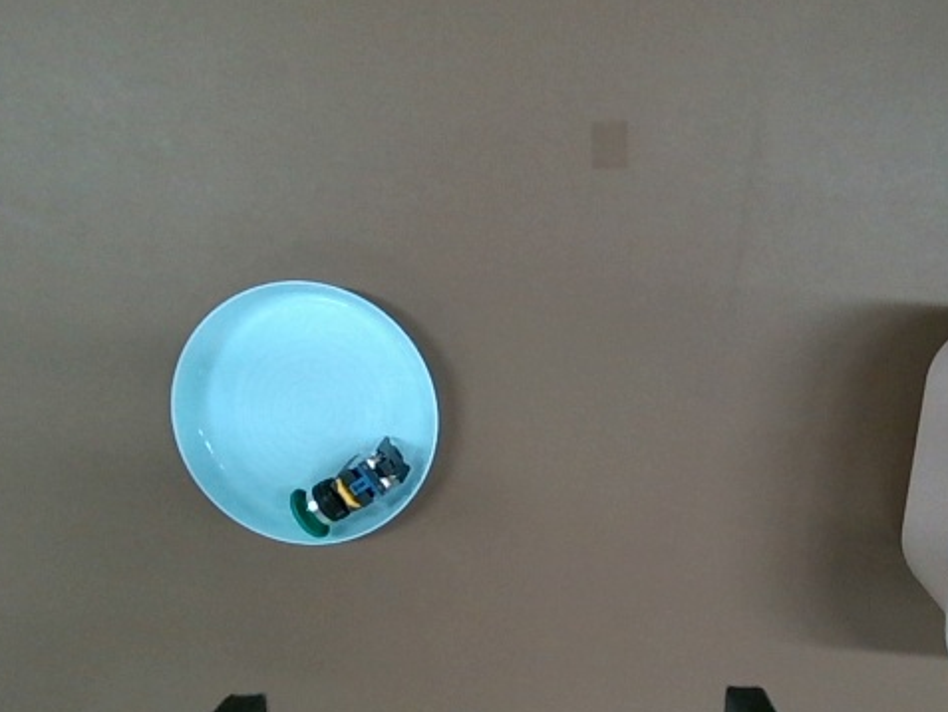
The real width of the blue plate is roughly 19 centimetres.
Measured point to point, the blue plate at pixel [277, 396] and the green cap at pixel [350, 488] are 9 centimetres apart.
